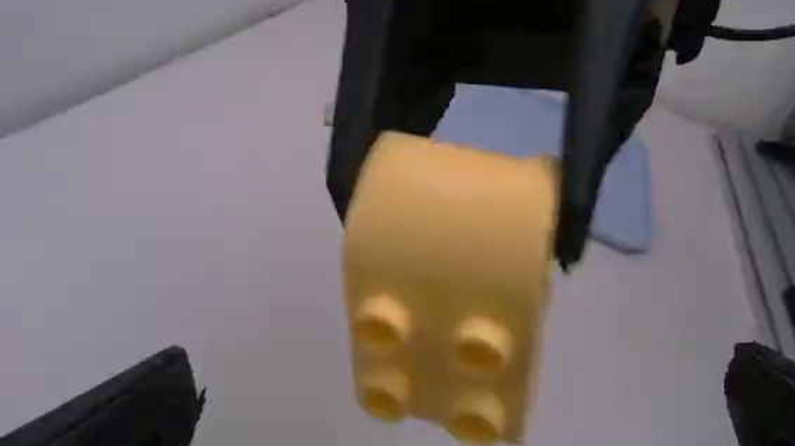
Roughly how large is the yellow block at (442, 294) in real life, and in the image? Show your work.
True size ≈ 4.4 cm
Edge pixels: (422, 418), (466, 148)
Apparent size = sqrt((466 - 422)^2 + (418 - 148)^2) = 274 px
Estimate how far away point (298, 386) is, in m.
0.35
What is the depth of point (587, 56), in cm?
8.5
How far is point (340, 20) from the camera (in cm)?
84.1
